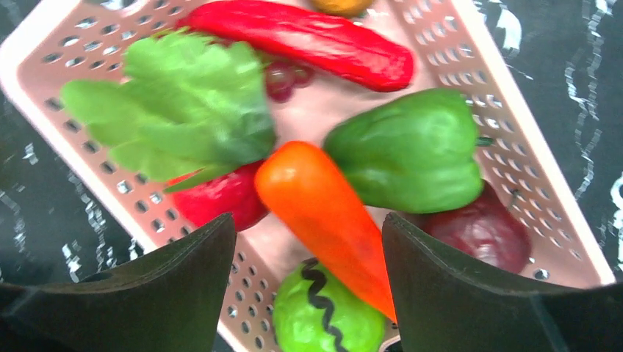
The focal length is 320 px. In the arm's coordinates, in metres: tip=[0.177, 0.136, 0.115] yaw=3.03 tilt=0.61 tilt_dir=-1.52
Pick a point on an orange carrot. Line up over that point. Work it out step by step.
Orange carrot: pixel (305, 192)
Going straight down, the gripper lands at: (312, 205)
Error right in the image ~ -0.003 m
Error up in the image ~ 0.008 m
Image right, in the arm's axes = (cos(yaw), sin(yaw)) = (cos(3.03), sin(3.03)) = (-0.994, 0.111)
Image up, in the arm's axes = (-sin(yaw), cos(yaw)) = (-0.111, -0.994)
Move = error right * image right + error up * image up = -0.003 * (-0.994, 0.111) + 0.008 * (-0.111, -0.994) = (0.002, -0.008) m
Target = tip + move = (0.177, 0.136) + (0.002, -0.008) = (0.179, 0.128) m
Length of the move = sqrt(0.002**2 + (-0.008)**2) = 0.008 m
Already lined up (within 0.02 m)? 0.008 < 0.02, so yes
